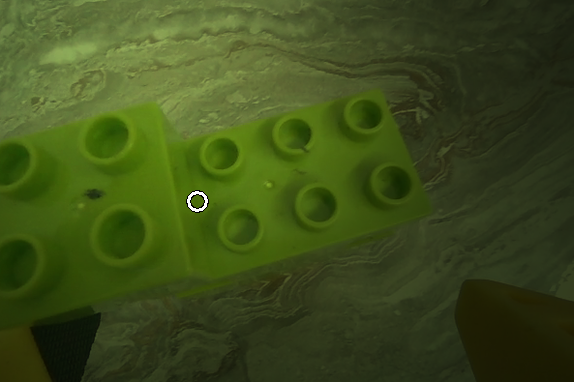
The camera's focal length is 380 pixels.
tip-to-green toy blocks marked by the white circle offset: 0.015 metres left, 0.032 metres up, 0.006 metres back
